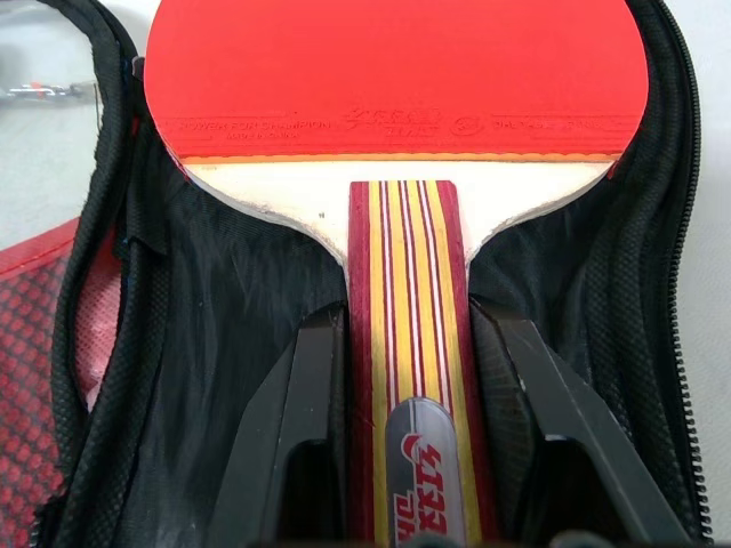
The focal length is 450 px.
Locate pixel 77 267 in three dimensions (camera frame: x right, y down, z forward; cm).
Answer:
(-7.6, -0.2, 12.0)

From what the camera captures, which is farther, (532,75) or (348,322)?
(532,75)

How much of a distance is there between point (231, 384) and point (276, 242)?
38 millimetres

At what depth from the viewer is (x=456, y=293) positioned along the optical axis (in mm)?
88

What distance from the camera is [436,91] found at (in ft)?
0.39

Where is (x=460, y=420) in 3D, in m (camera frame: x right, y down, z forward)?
(0.017, 0.025, 0.076)

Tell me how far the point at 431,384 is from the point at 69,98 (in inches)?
6.37

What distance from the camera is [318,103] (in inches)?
4.65

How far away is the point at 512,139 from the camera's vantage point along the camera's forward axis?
115 mm

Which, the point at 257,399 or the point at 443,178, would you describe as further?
the point at 443,178

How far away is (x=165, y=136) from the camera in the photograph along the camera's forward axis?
0.369 ft

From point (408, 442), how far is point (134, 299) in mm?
81

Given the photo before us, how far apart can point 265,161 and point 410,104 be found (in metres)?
0.04

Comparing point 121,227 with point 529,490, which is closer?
point 529,490

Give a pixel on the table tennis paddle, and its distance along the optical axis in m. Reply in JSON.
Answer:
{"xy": [390, 70], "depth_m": 0.121}

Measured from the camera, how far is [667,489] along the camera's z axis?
0.09 meters

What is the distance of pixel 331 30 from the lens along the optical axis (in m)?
0.12

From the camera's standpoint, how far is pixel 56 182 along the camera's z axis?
141 mm
